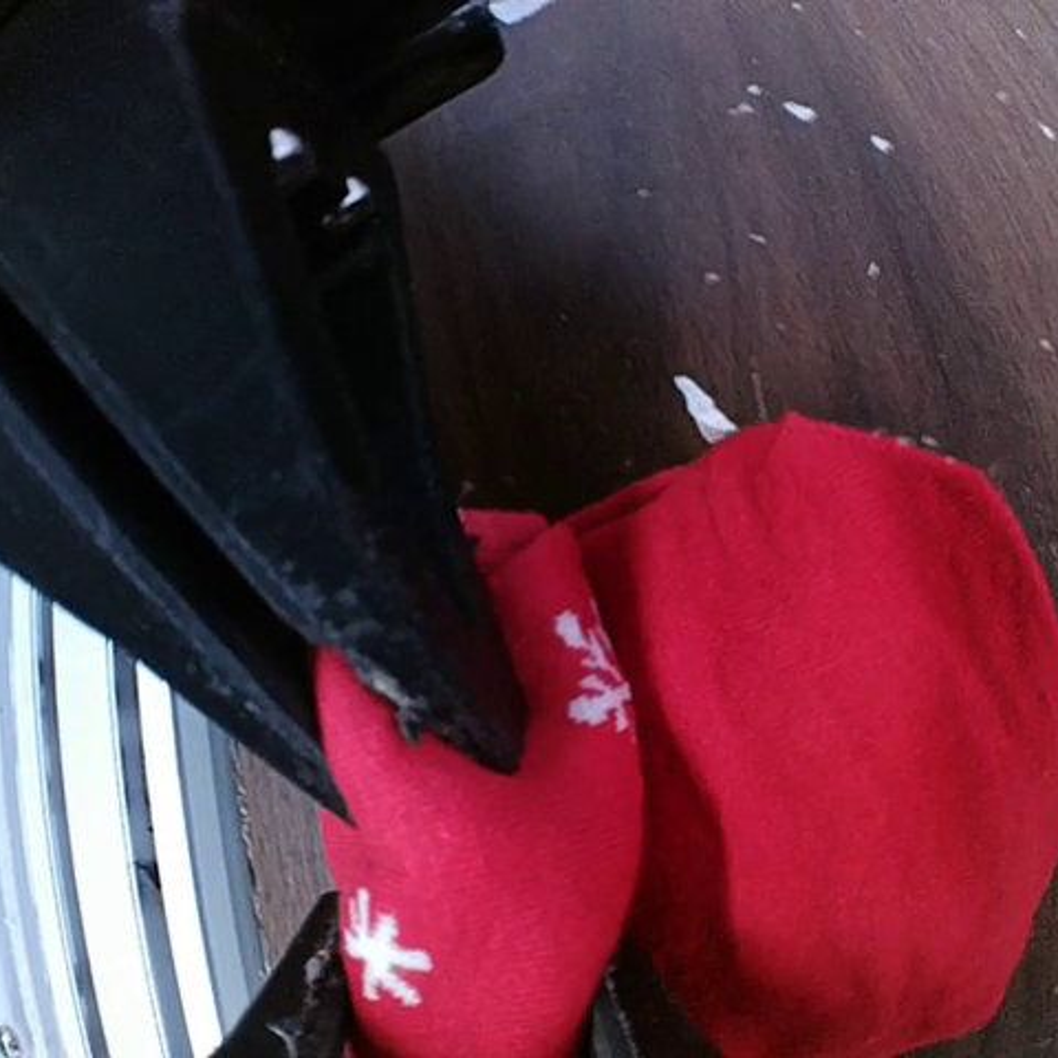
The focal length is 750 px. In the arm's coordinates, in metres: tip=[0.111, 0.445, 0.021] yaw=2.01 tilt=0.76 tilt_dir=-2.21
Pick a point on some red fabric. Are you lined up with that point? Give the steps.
Red fabric: pixel (825, 605)
Going straight down, the gripper lands at: (495, 905)
Gap right in the picture ≈ 0.049 m
Gap up in the picture ≈ 0.040 m
Picture right, in the arm's axes = (cos(yaw), sin(yaw)) = (cos(2.01), sin(2.01)) = (-0.425, 0.905)
Picture up, in the arm's axes = (-sin(yaw), cos(yaw)) = (-0.905, -0.425)
Move = gap right * picture right + gap up * picture up = 0.049 * (-0.425, 0.905) + 0.040 * (-0.905, -0.425) = (-0.057, 0.027) m
Target = tip + move = (0.111, 0.445) + (-0.057, 0.027) = (0.054, 0.472) m
Length of the move = sqrt((-0.057)^2 + 0.027^2) = 0.063 m
Lined up (within 0.02 m)? 0.063 >= 0.02, so no
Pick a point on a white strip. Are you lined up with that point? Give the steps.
White strip: pixel (203, 997)
Going straight down, the gripper lands at: (495, 905)
Gap right in the picture ≈ -0.062 m
Gap up in the picture ≈ -0.029 m
Picture right, in the arm's axes = (cos(yaw), sin(yaw)) = (cos(2.01), sin(2.01)) = (-0.425, 0.905)
Picture up, in the arm's axes = (-sin(yaw), cos(yaw)) = (-0.905, -0.425)
Move = gap right * picture right + gap up * picture up = -0.062 * (-0.425, 0.905) + (-0.029) * (-0.905, -0.425) = (0.053, -0.044) m
Target = tip + move = (0.111, 0.445) + (0.053, -0.044) = (0.164, 0.401) m
Length of the move = sqrt(0.053^2 + (-0.044)^2) = 0.069 m
Lined up (within 0.02 m)? 0.069 >= 0.02, so no
